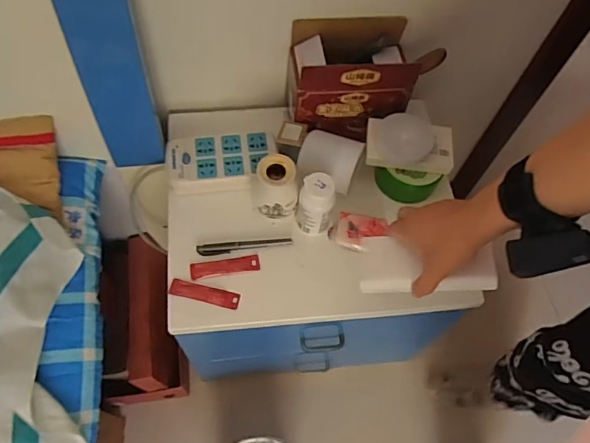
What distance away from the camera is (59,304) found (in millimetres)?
618

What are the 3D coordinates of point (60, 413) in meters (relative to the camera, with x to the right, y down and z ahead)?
(-0.277, 0.227, 0.557)

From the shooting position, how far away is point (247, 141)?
2.450 ft

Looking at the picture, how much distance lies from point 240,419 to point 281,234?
59.0 centimetres

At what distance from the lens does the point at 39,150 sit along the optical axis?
2.105 ft

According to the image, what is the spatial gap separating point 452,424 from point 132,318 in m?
0.763

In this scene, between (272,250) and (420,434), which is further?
(420,434)

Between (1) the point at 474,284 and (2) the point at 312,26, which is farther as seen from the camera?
(2) the point at 312,26

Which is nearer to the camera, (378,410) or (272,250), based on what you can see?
(272,250)

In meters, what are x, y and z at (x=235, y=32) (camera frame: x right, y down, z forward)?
(-0.084, -0.266, 0.680)

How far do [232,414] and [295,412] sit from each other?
151mm

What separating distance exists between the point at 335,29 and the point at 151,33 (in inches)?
10.43

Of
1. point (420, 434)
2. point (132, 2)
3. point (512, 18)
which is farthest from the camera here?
point (420, 434)

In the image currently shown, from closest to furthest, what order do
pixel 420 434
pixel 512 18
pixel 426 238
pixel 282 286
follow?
pixel 426 238
pixel 282 286
pixel 512 18
pixel 420 434

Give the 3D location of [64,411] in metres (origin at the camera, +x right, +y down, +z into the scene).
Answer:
(-0.275, 0.227, 0.564)

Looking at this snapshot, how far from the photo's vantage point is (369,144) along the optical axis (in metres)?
0.693

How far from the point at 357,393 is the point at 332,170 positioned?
66.2 centimetres

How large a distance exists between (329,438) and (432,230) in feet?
2.573

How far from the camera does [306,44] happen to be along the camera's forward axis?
718 mm

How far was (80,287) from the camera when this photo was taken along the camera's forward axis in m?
0.634

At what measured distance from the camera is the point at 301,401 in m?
1.147

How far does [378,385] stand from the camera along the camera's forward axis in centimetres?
115.9

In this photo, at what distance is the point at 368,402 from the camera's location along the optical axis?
3.766ft
